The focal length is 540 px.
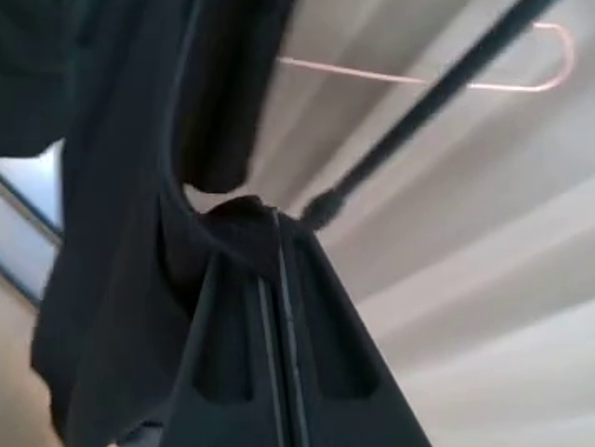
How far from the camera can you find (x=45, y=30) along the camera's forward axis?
21.60 inches

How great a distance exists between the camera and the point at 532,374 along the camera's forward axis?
0.94m

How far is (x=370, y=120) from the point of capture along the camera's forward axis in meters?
0.80

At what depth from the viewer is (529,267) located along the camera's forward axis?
0.84 m

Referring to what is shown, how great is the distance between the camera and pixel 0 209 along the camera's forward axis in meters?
1.27

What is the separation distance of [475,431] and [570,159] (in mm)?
669

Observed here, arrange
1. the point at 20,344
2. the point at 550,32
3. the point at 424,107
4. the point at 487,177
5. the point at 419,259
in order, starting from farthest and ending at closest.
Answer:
the point at 20,344, the point at 419,259, the point at 487,177, the point at 550,32, the point at 424,107

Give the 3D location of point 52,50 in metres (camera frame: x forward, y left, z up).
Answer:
(0.585, 0.276, 0.195)

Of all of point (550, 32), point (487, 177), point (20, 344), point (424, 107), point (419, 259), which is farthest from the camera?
point (20, 344)

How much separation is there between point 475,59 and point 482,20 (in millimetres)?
256

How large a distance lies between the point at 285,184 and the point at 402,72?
357 millimetres

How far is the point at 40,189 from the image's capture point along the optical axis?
4.362 ft

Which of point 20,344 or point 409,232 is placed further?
point 20,344

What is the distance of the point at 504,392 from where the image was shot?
101.2cm

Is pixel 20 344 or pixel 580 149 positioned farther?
pixel 20 344

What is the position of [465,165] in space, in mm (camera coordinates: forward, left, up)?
(812, -236, 80)

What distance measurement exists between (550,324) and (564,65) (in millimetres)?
384

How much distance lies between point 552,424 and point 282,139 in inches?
27.62

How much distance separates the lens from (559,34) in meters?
0.63

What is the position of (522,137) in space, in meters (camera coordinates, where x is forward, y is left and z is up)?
(0.727, -0.279, 0.106)

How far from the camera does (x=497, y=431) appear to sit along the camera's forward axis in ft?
3.60

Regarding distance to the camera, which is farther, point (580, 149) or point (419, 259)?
point (419, 259)

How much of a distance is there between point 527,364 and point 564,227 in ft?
0.93
